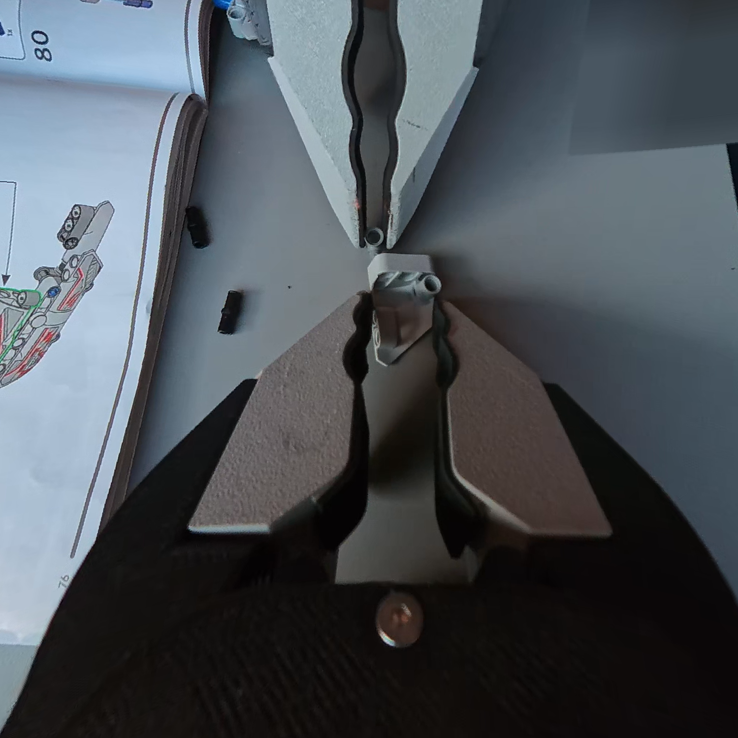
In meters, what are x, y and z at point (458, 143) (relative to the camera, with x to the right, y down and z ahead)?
(0.040, -0.099, 0.164)

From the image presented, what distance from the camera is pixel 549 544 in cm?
6.2

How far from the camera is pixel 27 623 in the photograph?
0.13 m

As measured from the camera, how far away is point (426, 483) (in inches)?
5.57

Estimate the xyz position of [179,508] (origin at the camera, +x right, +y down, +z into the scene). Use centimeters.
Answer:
(-3.1, 2.3, 7.2)

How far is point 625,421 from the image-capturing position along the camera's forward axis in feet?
0.47

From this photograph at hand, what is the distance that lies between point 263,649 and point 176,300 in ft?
0.44

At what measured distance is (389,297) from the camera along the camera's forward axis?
0.15 meters

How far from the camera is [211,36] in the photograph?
17.5 cm

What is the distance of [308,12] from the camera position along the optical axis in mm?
106

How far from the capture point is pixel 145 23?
156 millimetres

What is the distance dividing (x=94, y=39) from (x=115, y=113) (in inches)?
1.57

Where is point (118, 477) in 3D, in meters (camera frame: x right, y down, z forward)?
(-0.079, 0.034, 0.139)

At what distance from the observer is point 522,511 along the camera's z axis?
0.07 metres
